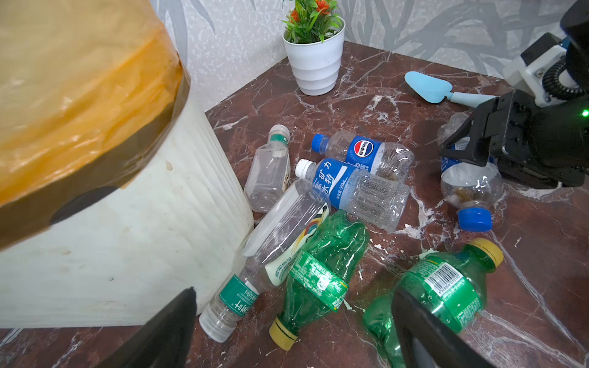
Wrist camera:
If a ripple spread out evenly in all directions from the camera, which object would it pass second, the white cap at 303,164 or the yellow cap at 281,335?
the white cap
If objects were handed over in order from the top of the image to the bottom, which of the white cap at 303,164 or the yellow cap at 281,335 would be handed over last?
the yellow cap
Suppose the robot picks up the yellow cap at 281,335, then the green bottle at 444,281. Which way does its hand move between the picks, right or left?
right
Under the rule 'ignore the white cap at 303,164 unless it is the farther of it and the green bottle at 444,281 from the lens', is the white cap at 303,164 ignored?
no
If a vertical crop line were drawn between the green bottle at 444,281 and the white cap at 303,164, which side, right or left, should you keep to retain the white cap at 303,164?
left
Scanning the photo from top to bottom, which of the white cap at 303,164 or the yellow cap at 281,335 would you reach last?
the yellow cap
